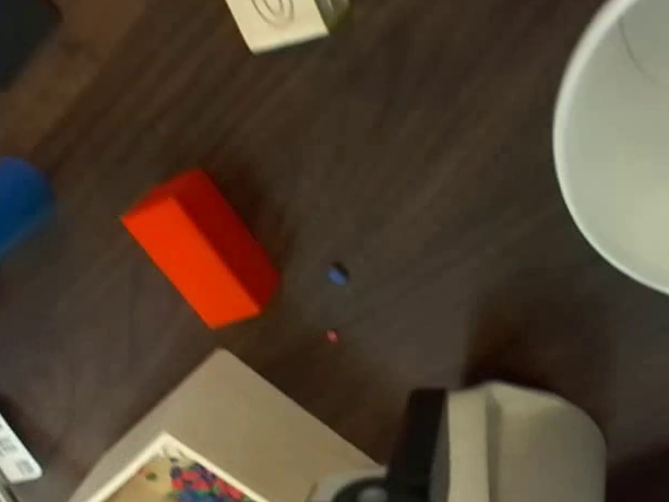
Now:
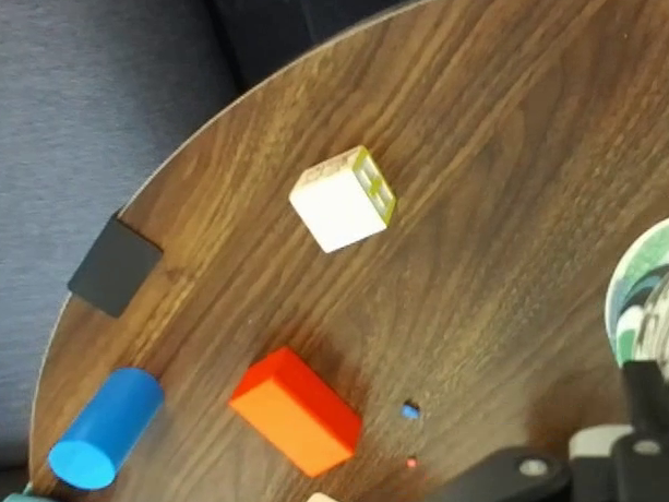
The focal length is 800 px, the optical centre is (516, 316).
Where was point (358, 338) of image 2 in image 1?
[288, 175]
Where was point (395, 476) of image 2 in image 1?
[313, 347]
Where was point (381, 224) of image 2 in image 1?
[322, 28]
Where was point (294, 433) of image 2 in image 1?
[195, 273]
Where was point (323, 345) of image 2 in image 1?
[246, 175]
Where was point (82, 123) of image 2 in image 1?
out of view
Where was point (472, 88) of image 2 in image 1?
out of view
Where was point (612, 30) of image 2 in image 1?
out of view
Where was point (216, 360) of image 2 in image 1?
[118, 169]
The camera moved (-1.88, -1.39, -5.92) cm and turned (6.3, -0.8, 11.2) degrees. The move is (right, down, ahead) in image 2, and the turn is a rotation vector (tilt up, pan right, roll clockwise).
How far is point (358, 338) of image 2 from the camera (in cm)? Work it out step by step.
Same point in image 1: (288, 175)
Lens distortion: small
Corrected for the turn = (288, 175) rotated by (-6.3, 0.8, -11.2) degrees = (288, 309)
Shift in x = 288 - 358 = -70 px
Pixels from centre = 288 - 516 = -228 px
Depth = (focal length × move right - pixels from centre × move ahead) / shift = (800 × (-1.88) - (-228) × (-5.92)) / (-70) = (-1504 - 1349.76) / (-70) = -2853.76 / (-70) = 40.8 cm
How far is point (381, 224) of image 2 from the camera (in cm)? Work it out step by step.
Same point in image 1: (322, 28)
Lens distortion: small
Corrected for the turn = (322, 28) rotated by (-6.3, 0.8, -11.2) degrees = (297, 164)
Shift in x = 297 - 381 = -84 px
Pixels from centre = 297 - 516 = -219 px
Depth = (focal length × move right - pixels from centre × move ahead) / shift = (800 × (-1.88) - (-219) × (-5.92)) / (-84) = (-1504 - 1296.48) / (-84) = -2800.48 / (-84) = 33.3 cm
